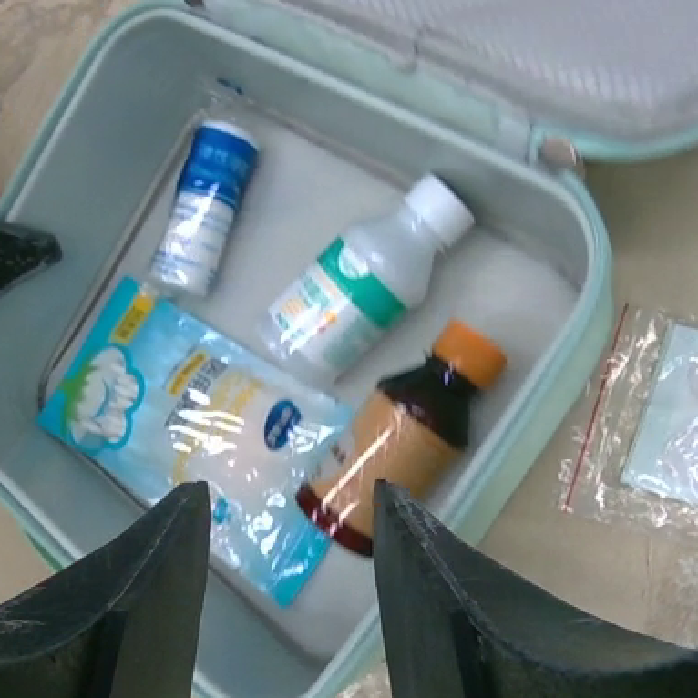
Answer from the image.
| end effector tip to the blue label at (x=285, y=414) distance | 18.7 cm |
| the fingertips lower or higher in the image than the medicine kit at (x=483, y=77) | lower |
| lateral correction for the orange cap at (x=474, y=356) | right |
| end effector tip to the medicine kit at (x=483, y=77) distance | 17.6 cm |
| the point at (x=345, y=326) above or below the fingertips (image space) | above |
